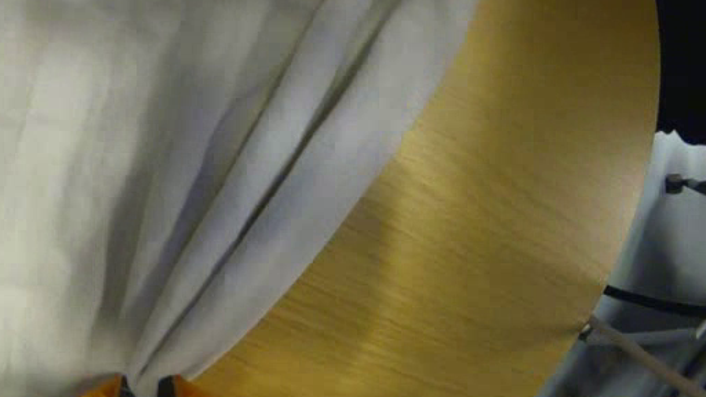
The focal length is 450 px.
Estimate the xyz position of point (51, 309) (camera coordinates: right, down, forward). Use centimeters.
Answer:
(-10.3, 4.8, 12.6)

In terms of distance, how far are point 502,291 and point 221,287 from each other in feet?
0.33

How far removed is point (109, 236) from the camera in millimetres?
128

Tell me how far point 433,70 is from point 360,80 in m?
0.03

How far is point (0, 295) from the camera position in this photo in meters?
0.12

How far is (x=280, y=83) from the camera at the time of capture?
4.96 inches

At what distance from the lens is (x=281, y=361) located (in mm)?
141

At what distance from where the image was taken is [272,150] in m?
0.13

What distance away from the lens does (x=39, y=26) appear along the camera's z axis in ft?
0.38

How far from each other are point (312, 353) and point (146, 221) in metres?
0.08

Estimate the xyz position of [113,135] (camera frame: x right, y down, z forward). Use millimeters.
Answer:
(-75, -24, 125)

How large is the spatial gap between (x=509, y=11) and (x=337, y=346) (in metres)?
0.15

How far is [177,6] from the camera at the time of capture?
124 mm

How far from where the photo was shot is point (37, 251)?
12.4 cm

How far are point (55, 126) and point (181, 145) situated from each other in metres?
0.05

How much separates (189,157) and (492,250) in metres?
0.11

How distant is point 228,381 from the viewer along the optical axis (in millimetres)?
138

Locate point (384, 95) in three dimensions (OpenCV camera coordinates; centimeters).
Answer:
(1.1, -3.4, 13.3)
